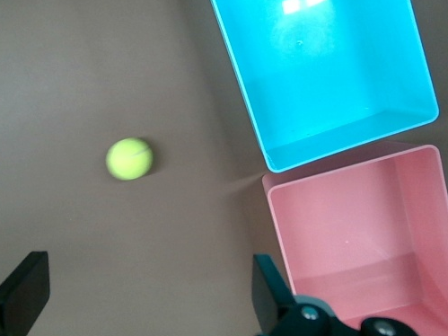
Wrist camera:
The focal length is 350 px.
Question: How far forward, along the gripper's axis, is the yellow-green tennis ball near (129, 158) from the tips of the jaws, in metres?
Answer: 0.384 metres forward.

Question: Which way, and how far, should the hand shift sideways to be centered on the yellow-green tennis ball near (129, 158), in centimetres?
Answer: For the yellow-green tennis ball near (129, 158): 5.9 centimetres to the left.

